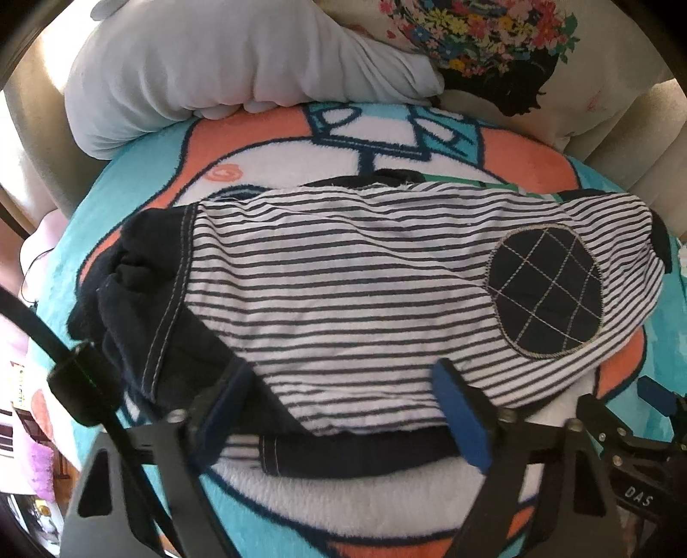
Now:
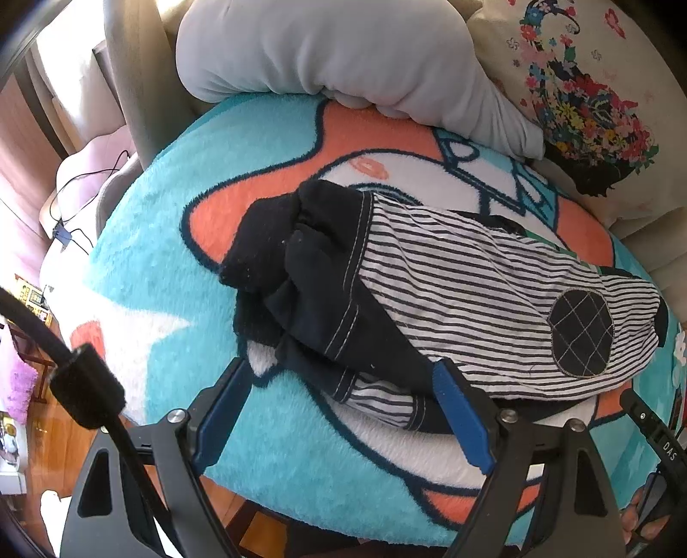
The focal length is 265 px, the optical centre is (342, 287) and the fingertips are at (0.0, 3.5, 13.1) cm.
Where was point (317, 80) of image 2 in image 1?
[171, 104]
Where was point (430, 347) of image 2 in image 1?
[276, 371]
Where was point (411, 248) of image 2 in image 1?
[241, 251]
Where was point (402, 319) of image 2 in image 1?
[237, 343]
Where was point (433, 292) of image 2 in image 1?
[276, 297]
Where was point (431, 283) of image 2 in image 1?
[274, 285]
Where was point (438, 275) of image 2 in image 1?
[282, 273]
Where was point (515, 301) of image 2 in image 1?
[410, 276]
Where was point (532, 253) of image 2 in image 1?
[433, 200]
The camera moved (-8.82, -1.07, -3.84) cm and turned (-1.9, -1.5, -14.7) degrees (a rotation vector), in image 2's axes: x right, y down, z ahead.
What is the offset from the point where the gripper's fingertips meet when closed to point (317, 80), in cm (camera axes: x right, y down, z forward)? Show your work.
Match in image 1: (171, 104)
Lens distortion: too large to triangulate
Depth by eye: about 20.8 cm
Right of the camera: about -2.6 cm
Down from the camera: about -21.2 cm
Offset = (right, down, depth) - fingertips = (-2.6, -21.2, 20.8) - (0.0, 3.5, 13.1) = (-2.6, -24.7, 7.7) cm
Between the fingers? no
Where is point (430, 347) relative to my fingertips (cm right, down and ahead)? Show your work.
Match in image 1: (276, 371)
Lens distortion: small
Corrected for the turn = (276, 371) rotated by (1.9, 1.5, 14.7) degrees = (266, 343)
Disparity in x = 266 - 430 = -164 px
Pixels from centre = 266 - 342 = -76 px
Depth = (focal length * move right - pixels from centre * move ahead) / disparity = (265 * (-8.82) - (-76) * (-3.84)) / (-164) = (-2337.3 - 291.84) / (-164) = -2629.14 / (-164) = 16.0 cm
Right of the camera: about 5.6 cm
Down from the camera: about 3.8 cm
Offset = (right, down, depth) - fingertips = (5.6, 3.8, 16.0) - (0.0, 3.5, 13.1) = (5.6, 0.3, 2.9) cm
Between the fingers? no
